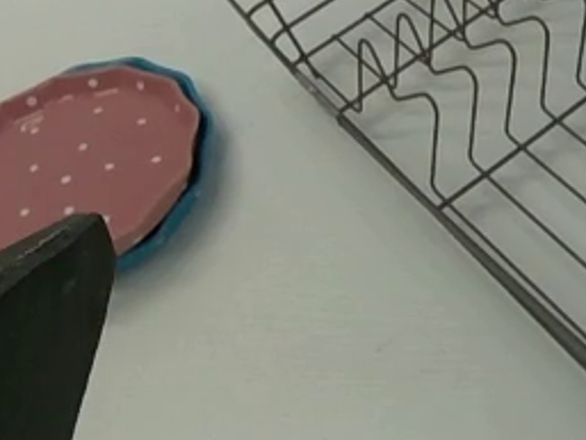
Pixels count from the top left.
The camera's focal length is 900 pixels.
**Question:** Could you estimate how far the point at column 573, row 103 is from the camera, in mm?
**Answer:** I'd say 579mm.

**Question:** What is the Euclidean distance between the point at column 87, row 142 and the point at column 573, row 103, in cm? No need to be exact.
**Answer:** They're about 34cm apart.

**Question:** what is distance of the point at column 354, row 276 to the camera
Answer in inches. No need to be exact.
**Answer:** Close to 22in.

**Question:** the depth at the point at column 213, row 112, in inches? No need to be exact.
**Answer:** That's 26in.

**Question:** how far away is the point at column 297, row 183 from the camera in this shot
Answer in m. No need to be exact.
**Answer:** That's 0.61m.

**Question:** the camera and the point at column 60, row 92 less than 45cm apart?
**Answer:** No

